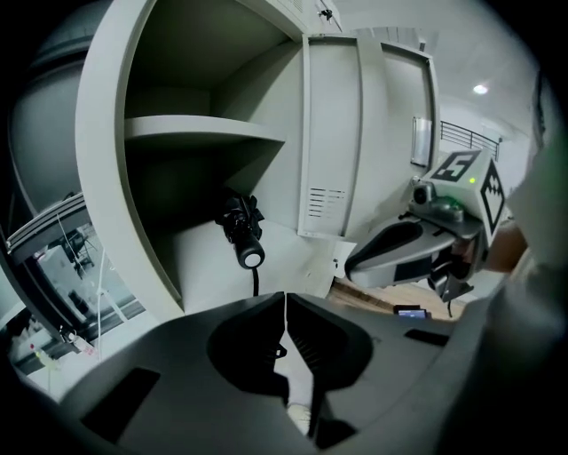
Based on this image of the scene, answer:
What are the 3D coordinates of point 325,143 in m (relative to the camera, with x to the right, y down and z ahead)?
(0.075, -0.153, 0.216)

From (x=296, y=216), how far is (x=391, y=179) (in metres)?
0.21

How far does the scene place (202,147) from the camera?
0.30 meters

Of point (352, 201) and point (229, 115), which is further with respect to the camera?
point (229, 115)

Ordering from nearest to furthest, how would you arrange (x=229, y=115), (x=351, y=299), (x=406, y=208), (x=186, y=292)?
1. (x=186, y=292)
2. (x=406, y=208)
3. (x=229, y=115)
4. (x=351, y=299)

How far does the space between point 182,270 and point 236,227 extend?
11.7cm

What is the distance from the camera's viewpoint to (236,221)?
224 millimetres

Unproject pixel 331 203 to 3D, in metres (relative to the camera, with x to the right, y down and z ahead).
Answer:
(0.095, -0.047, 0.260)

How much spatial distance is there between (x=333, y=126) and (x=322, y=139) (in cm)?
3.0

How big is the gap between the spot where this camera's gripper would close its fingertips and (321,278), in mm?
609

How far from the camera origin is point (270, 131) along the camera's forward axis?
21.2 cm

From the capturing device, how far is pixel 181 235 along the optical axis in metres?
0.28

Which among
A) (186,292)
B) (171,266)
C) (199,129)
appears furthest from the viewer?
(171,266)

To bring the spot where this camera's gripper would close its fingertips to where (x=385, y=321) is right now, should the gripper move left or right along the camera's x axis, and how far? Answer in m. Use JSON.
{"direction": "right", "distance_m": 0.041}

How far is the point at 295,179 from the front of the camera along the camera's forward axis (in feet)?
0.89

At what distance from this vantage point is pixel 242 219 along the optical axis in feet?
0.75

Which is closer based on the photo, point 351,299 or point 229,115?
point 229,115

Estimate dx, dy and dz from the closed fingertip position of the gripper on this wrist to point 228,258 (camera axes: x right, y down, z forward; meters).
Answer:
(-0.105, 0.001, 0.110)

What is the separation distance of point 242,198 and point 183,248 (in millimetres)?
163

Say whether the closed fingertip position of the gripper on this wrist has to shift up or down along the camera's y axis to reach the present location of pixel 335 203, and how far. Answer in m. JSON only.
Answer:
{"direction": "up", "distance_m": 0.100}

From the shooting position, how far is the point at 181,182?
1.267 feet

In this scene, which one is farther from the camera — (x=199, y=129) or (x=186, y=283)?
(x=186, y=283)

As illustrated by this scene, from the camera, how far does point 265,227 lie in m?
0.32

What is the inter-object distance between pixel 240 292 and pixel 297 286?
0.24m

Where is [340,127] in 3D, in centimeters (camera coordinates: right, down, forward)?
(9.8, -17.5, 19.4)

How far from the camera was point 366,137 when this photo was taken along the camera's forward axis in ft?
0.60

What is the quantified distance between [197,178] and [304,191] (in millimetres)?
415
